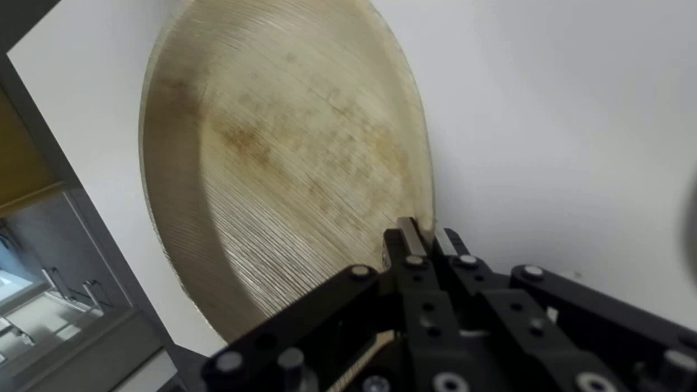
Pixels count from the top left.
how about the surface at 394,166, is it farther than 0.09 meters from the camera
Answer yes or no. Yes
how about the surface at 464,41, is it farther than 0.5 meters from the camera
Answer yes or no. No
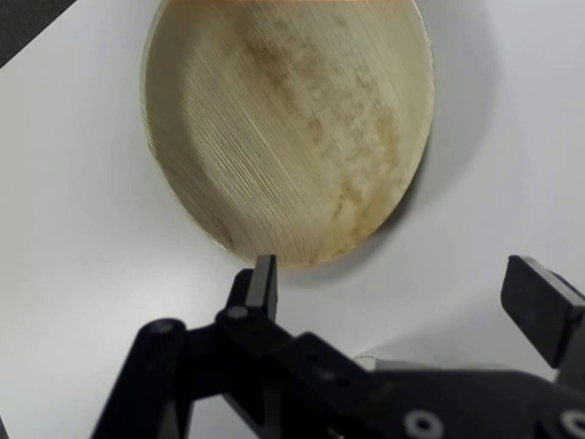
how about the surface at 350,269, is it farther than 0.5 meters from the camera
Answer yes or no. No
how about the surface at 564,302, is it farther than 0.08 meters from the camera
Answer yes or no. Yes
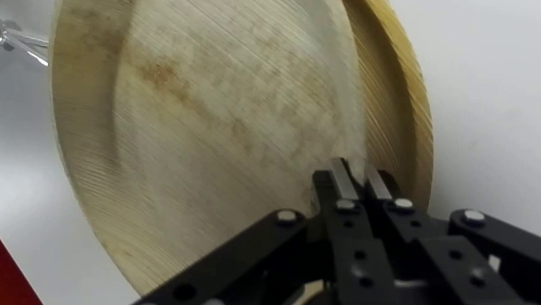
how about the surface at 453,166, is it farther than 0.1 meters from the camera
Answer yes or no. Yes
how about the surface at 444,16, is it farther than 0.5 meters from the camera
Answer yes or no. No
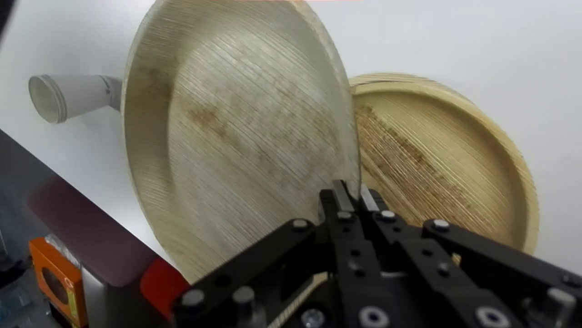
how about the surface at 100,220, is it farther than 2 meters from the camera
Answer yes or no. No
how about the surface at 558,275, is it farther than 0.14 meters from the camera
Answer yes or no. No
